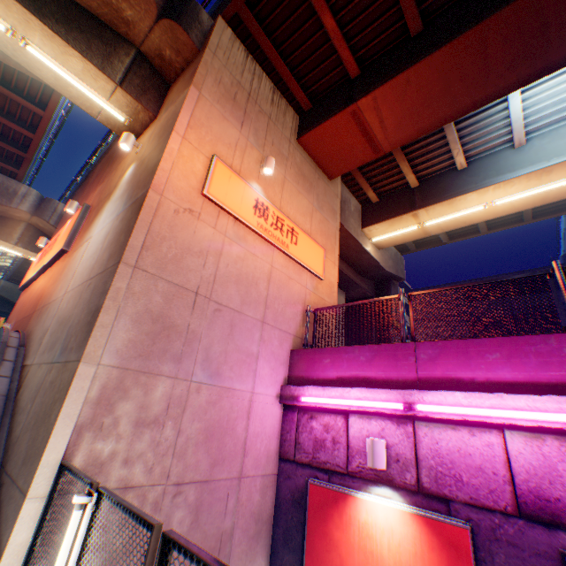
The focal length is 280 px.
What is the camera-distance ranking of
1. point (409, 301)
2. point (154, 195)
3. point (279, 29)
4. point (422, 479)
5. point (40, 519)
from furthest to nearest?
point (279, 29)
point (409, 301)
point (154, 195)
point (422, 479)
point (40, 519)

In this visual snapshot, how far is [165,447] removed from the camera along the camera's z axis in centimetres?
435

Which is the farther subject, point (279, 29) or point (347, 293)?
point (347, 293)

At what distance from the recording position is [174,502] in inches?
169

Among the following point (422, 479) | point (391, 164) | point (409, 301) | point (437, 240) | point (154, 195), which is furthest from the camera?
point (437, 240)

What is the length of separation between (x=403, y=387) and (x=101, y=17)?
10611 millimetres

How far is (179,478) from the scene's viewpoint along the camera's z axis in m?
4.42

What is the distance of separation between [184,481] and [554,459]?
513 cm

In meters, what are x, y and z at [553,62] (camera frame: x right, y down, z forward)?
(6.39, -5.22, 6.70)

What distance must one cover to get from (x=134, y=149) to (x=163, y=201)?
4.10 metres

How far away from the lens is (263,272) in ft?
22.5

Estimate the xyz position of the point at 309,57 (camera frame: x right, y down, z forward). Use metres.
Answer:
(0.82, -6.87, 8.60)

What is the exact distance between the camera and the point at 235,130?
7098 millimetres

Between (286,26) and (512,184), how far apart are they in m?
9.05

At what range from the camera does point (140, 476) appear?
158 inches

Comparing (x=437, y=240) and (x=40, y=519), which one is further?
(x=437, y=240)

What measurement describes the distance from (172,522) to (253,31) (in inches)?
447

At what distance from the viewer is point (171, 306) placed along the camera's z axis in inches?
191

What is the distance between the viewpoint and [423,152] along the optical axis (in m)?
11.1

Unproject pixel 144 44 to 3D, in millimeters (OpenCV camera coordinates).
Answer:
(-3618, -6231, 7398)

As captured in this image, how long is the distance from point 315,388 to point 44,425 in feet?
14.5

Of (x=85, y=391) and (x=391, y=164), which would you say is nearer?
(x=85, y=391)

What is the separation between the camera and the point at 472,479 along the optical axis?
13.0 ft
